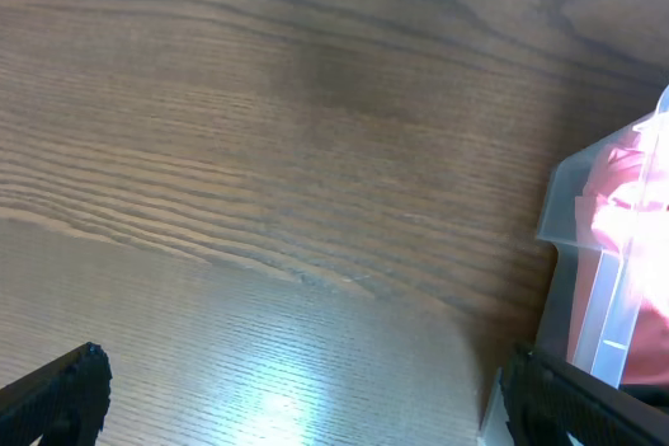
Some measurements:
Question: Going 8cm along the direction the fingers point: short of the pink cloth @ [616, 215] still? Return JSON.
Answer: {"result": true}

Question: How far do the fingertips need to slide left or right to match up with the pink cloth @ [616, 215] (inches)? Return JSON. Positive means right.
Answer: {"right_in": 6.3}

